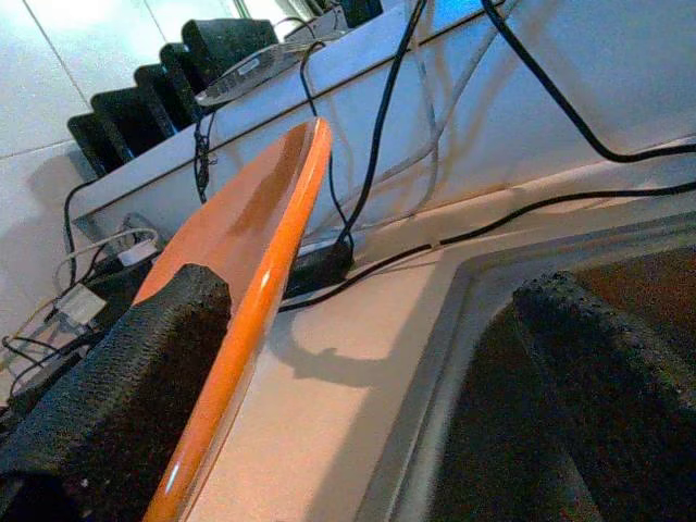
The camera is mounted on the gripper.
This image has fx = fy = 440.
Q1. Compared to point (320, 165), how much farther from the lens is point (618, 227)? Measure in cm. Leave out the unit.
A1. 26.5

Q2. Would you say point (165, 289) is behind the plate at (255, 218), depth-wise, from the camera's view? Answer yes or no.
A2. No

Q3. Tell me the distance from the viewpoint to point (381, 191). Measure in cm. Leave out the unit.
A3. 50.1

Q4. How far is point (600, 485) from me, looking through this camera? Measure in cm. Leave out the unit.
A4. 7.1

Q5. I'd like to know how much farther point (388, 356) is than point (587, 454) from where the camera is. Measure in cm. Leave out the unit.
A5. 27.8

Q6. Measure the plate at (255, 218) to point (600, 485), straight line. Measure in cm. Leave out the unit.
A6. 15.1

